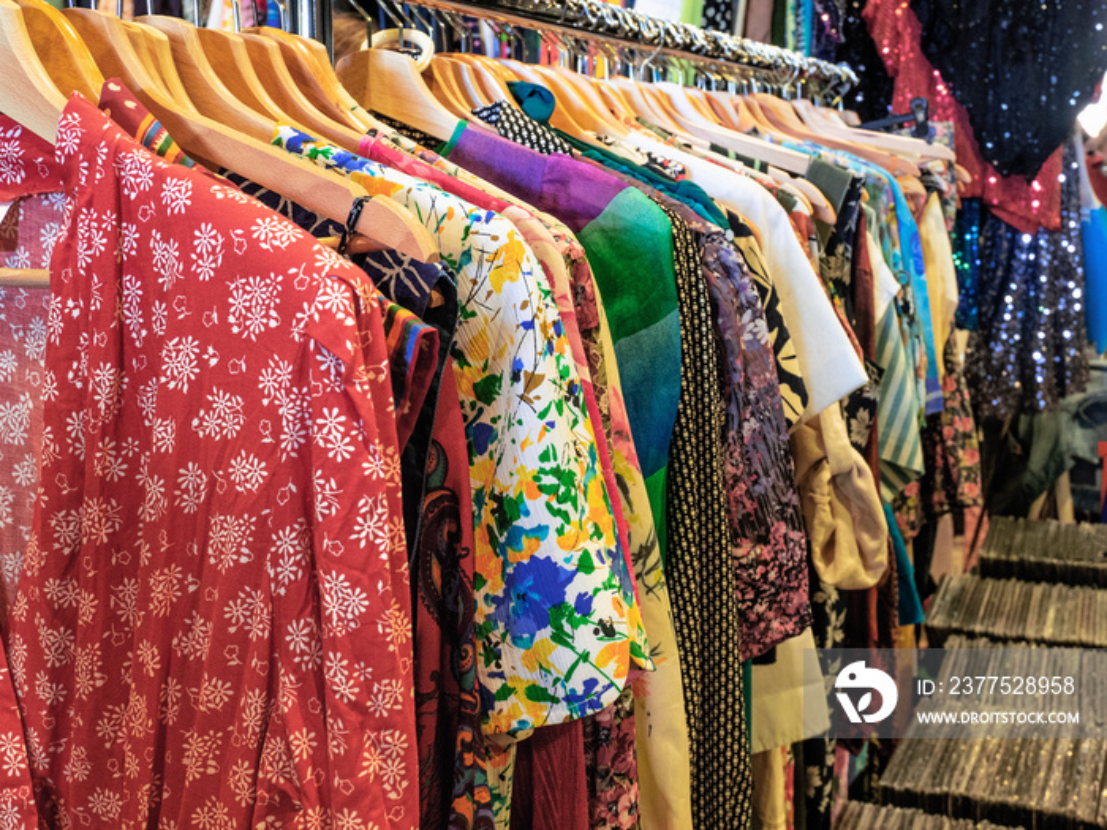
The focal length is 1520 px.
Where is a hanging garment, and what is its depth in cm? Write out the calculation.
Position in the image: (513, 482)
Edges: (446, 193), (584, 715)
Size in pixels = sqrt((584 - 446)**2 + (715 - 193)**2) = 540 px
Actual size ~ 42.0 cm
Distance from the camera = focal length * actual size / size in pixels = 1520 * 42.0 / 540 = 118.2 cm
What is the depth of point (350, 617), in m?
1.064
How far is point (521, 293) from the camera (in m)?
1.185
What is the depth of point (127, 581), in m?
1.167
